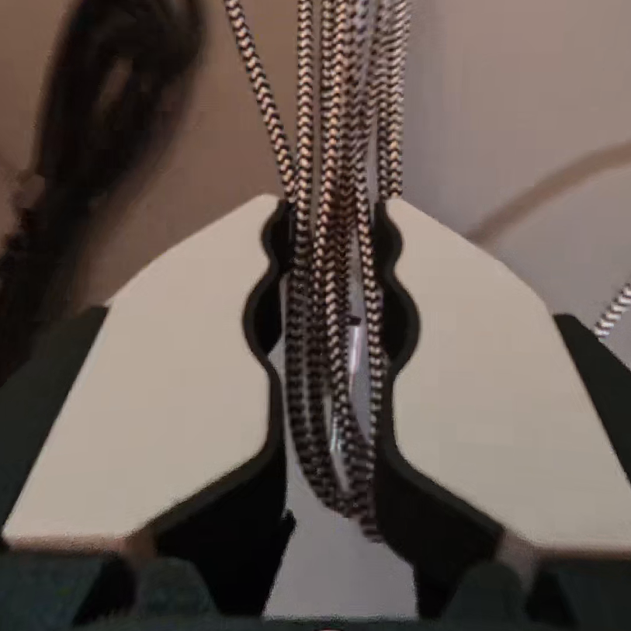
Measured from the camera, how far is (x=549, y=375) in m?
0.086

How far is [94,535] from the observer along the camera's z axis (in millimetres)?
68

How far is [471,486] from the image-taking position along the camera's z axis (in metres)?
0.072

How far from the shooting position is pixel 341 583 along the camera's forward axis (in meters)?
0.228

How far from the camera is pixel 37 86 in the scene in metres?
0.226

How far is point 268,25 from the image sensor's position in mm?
195

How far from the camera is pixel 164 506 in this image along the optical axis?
0.071 m

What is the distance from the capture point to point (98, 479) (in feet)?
0.241
